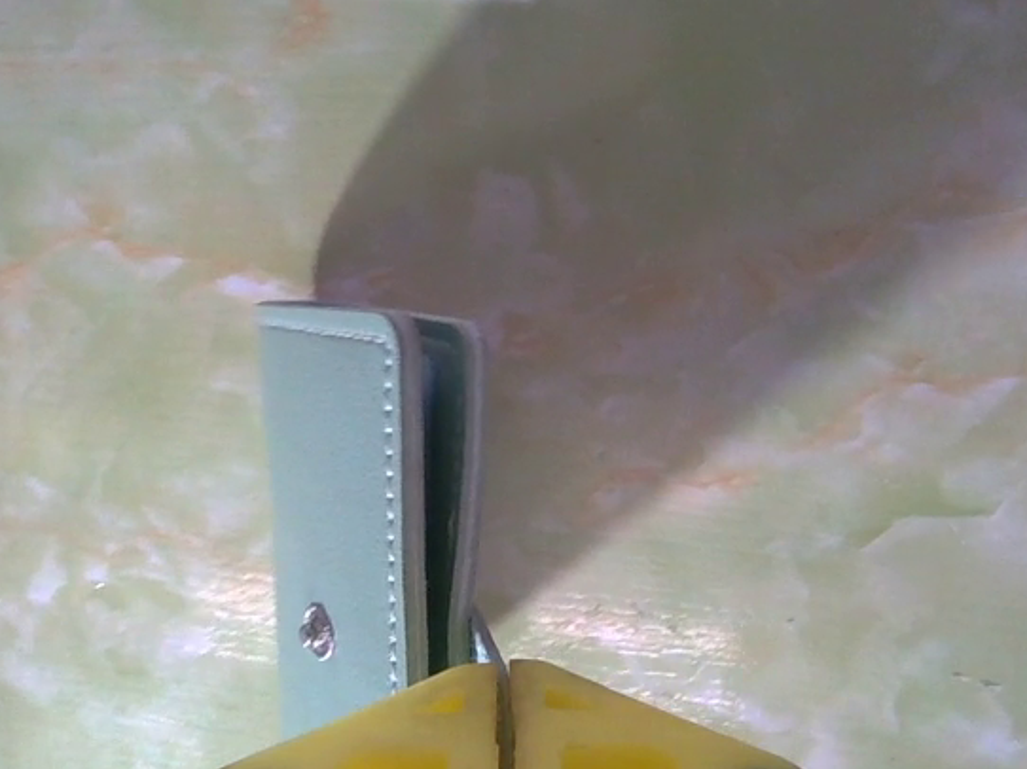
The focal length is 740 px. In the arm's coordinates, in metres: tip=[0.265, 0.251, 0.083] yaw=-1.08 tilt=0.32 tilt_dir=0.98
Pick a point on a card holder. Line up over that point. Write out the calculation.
Card holder: at (368, 391)
Where the gripper would land: (550, 523)
Offset right in the picture: about -0.020 m
Offset up in the picture: about 0.038 m
Picture right, in the arm's axes = (cos(yaw), sin(yaw)) = (cos(-1.08), sin(-1.08)) = (0.471, -0.882)
Picture up, in the arm's axes = (-sin(yaw), cos(yaw)) = (0.882, 0.471)
Move = offset right * picture right + offset up * picture up = -0.020 * (0.471, -0.882) + 0.038 * (0.882, 0.471) = (0.024, 0.036) m
Goal = tip + move = (0.265, 0.251) + (0.024, 0.036) = (0.289, 0.287) m
Length of the move = sqrt(0.024^2 + 0.036^2) = 0.043 m
Lined up to begin with (within 0.02 m)? 0.043 >= 0.02, so no
